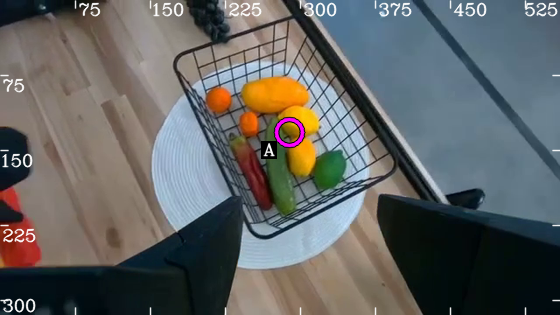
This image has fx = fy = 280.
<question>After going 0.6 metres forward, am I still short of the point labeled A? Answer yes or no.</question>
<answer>No</answer>
